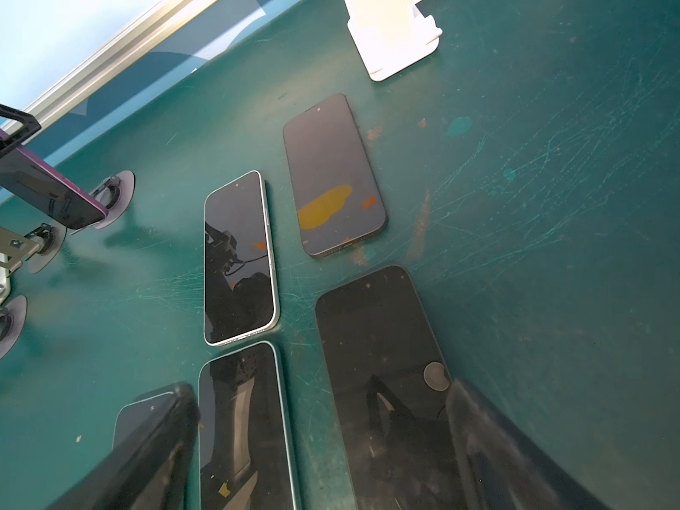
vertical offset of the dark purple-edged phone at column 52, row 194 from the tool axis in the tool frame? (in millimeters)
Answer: down by 23
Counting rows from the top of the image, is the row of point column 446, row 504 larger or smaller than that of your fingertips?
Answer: larger
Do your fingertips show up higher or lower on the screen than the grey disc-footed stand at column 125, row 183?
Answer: lower
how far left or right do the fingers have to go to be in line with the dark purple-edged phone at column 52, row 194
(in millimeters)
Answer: left by 302
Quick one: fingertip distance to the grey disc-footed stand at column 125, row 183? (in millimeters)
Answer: 431
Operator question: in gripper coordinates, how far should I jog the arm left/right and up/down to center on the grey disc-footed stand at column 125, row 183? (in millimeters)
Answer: left by 269, down by 35
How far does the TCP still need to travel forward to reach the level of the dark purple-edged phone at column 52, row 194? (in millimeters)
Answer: 255
